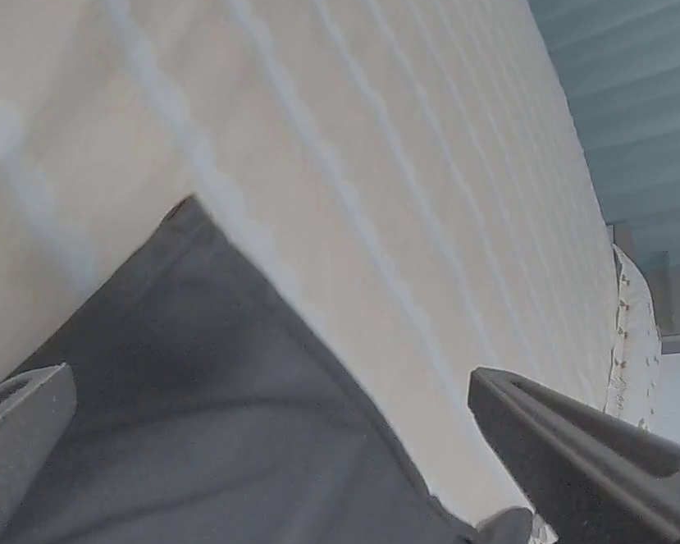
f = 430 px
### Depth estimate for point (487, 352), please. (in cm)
43.7 cm from the camera.

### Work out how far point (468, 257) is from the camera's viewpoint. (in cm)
Roughly 41.5 cm.

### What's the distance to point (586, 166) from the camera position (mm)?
Roughly 1100 mm.

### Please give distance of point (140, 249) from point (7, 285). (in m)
Just about 0.056 m.

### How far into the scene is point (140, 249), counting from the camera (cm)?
Its depth is about 16.6 cm.

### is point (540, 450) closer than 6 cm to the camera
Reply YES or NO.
NO

